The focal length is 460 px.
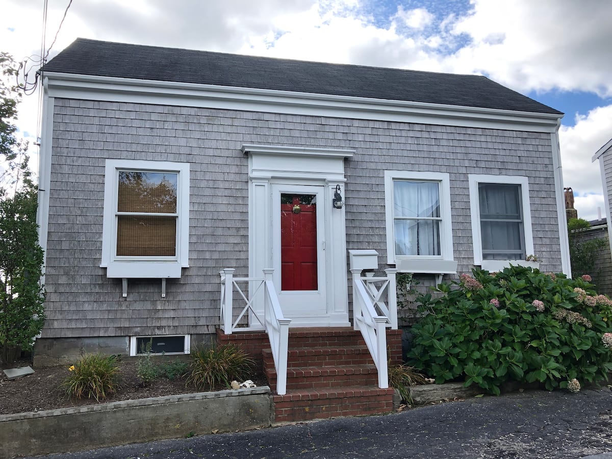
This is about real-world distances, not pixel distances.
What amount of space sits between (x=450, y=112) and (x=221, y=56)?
13.5 ft

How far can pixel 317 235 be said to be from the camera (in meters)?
6.46

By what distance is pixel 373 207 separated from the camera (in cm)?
678

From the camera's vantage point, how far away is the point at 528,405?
488 centimetres

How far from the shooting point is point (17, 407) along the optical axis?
420 centimetres

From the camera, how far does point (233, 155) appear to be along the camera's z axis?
6414 mm

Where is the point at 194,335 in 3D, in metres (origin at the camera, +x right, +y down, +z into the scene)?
(-1.46, 1.38, 5.98)

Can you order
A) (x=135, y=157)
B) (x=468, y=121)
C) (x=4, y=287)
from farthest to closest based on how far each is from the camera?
(x=468, y=121)
(x=135, y=157)
(x=4, y=287)

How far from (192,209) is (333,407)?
3.15 m

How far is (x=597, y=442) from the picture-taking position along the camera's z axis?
3.95 meters

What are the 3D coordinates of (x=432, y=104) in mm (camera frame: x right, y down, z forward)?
(1951, -1936, 7074)

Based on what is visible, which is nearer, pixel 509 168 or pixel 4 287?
pixel 4 287

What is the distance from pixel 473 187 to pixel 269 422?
4.78m

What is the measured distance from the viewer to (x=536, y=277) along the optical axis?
5750 mm

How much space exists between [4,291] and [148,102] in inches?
116

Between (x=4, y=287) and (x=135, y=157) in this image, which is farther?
(x=135, y=157)

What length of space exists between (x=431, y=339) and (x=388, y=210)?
2.12 metres

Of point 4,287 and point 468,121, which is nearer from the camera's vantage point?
point 4,287

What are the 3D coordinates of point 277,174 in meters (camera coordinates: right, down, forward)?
(-0.40, -0.77, 6.39)

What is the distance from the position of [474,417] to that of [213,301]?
3.40m

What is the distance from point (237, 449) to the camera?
3.83m

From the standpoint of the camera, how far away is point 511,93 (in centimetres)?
834

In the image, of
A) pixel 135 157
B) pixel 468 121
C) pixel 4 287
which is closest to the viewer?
pixel 4 287
